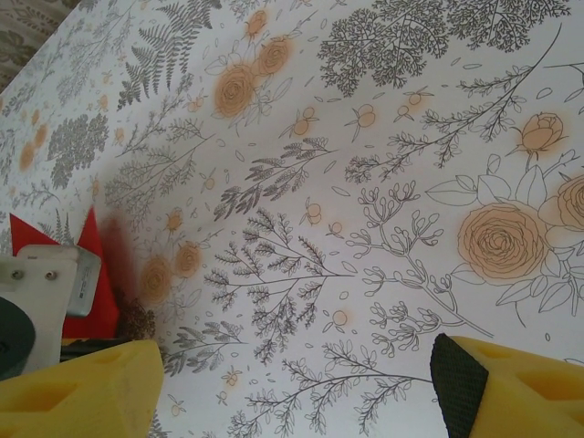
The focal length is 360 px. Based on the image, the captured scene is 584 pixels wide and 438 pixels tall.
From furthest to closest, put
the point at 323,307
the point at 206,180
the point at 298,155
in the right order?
the point at 206,180
the point at 298,155
the point at 323,307

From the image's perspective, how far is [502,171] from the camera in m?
0.180

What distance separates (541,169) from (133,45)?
39.0cm

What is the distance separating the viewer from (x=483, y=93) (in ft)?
0.623

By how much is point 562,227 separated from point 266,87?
20.9 cm

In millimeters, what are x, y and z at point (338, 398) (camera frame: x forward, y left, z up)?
(209, -26, -106)

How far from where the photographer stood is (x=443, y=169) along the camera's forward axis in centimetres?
19.6

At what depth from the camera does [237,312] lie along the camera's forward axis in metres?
0.256

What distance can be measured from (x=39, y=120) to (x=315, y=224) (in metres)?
0.448

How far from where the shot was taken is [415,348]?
19.0 cm

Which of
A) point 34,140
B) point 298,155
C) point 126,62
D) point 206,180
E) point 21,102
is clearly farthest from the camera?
point 21,102

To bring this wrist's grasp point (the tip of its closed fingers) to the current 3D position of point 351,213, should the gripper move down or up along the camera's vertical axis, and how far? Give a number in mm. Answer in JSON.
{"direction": "up", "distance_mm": 39}

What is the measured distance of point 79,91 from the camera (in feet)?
1.393

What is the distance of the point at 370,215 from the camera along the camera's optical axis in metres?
0.214

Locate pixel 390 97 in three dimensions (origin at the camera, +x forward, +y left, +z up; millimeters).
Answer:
(218, -58, 74)

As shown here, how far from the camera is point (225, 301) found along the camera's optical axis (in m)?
0.263

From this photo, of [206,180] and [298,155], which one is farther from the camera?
[206,180]

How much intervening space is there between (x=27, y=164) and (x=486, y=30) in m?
0.542

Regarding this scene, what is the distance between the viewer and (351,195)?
0.728 ft

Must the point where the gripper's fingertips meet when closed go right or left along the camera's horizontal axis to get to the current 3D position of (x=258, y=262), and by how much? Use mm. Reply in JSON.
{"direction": "left", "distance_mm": 27}

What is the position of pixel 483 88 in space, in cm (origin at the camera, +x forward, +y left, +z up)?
(19.0, -10.2, 7.0)

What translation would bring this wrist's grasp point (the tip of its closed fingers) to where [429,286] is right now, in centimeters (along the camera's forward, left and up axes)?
(9.8, -7.1, -0.1)

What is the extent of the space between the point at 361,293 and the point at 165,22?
12.77 inches

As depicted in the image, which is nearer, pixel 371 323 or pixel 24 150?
pixel 371 323

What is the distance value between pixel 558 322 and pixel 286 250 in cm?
15.2

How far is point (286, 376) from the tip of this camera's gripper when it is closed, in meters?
0.151

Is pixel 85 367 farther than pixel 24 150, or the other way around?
pixel 24 150
